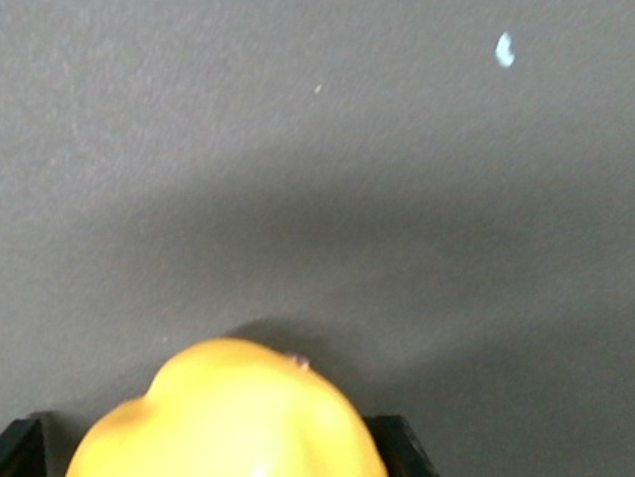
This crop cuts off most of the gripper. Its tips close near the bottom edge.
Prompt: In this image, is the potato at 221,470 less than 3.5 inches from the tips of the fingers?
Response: yes

